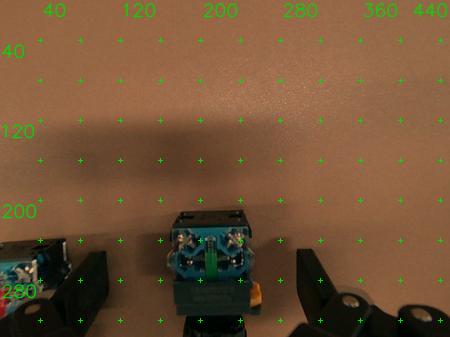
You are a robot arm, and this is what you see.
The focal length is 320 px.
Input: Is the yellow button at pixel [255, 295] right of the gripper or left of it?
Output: right
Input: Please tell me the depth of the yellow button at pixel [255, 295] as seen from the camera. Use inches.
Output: 5.7 inches
